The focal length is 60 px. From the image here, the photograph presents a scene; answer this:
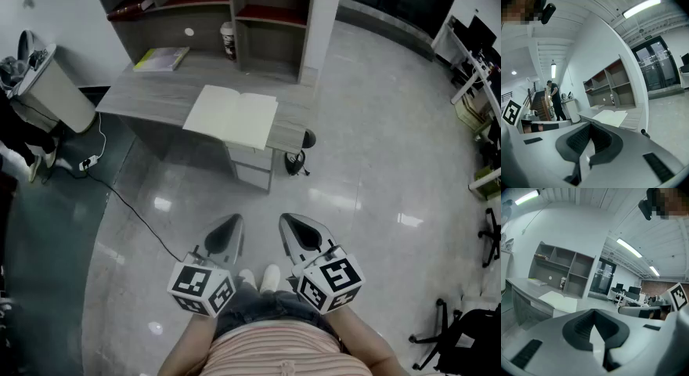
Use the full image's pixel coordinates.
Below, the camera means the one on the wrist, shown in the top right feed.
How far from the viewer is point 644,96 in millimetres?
532

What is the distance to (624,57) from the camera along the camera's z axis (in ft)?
1.924

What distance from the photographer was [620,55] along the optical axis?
19.79 inches

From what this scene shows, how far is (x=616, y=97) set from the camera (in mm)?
727

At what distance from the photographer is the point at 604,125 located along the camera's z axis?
3.65 inches

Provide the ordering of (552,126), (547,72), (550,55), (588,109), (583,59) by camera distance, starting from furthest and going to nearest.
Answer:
1. (547,72)
2. (550,55)
3. (583,59)
4. (588,109)
5. (552,126)

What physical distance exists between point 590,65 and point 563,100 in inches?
56.32

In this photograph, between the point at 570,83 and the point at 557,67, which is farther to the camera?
the point at 557,67

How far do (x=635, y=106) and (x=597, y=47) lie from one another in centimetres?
109.2

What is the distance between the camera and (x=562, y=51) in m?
1.633

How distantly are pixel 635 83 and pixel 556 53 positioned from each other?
2600 millimetres

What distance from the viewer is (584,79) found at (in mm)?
1322

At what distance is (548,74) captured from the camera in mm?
2516

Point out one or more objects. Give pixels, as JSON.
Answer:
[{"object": "stairs", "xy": [539, 106]}, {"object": "person", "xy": [553, 99]}]

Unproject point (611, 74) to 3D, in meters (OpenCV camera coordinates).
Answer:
(0.242, -0.289, 0.761)

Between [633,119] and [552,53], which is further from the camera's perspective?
[552,53]

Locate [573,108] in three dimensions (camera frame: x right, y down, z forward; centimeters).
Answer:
(-71.4, 48.9, 170.2)

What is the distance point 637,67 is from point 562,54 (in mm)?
2516
